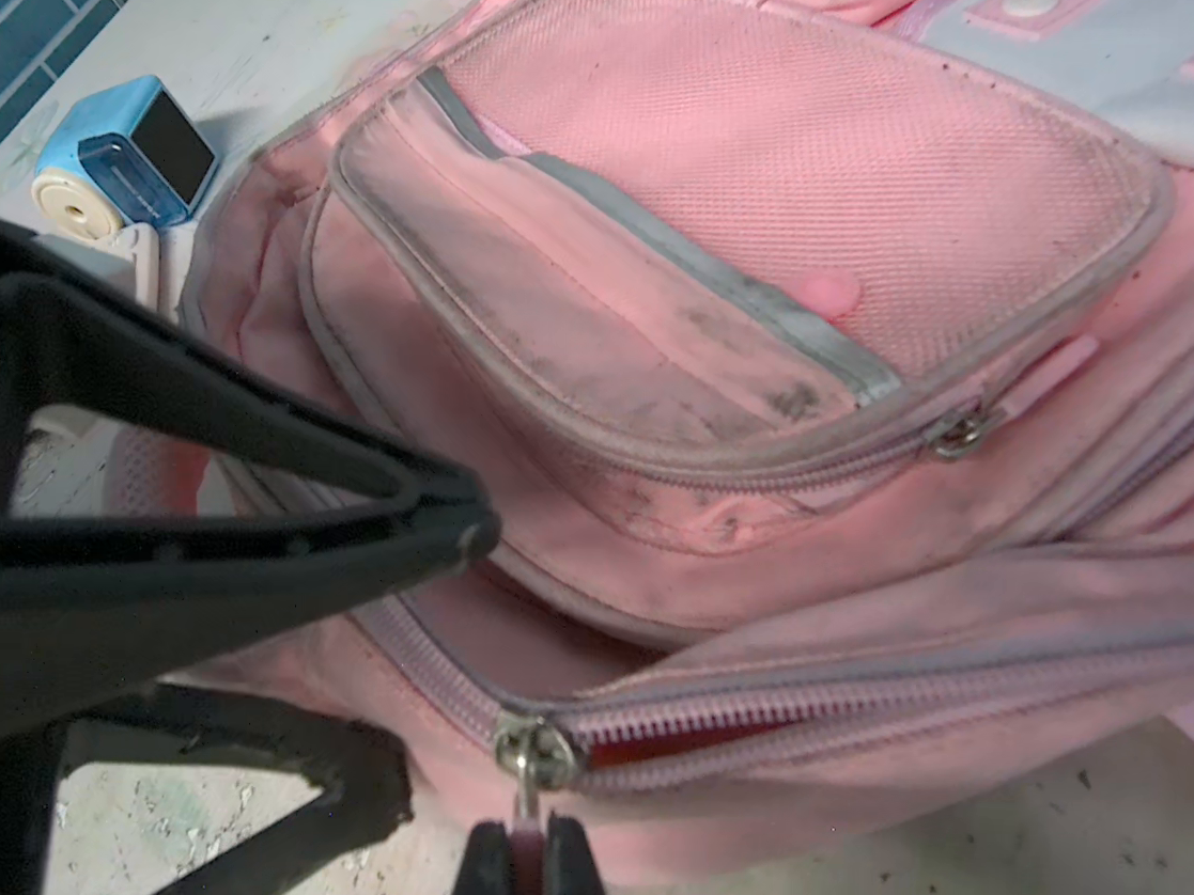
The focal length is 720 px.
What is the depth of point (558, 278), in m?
0.203
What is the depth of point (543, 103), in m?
0.243
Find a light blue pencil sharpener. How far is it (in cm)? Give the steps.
Pixel: (127, 163)
Edges: (54, 224), (187, 116)
Size in pixels = √((187 − 54)² + (224 − 116)²) = 171 px
Actual size ≈ 10.0 cm
Depth = focal length × actual size ÷ size in pixels = 720 × 10.0 ÷ 171 = 42.1 cm
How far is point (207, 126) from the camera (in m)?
0.490
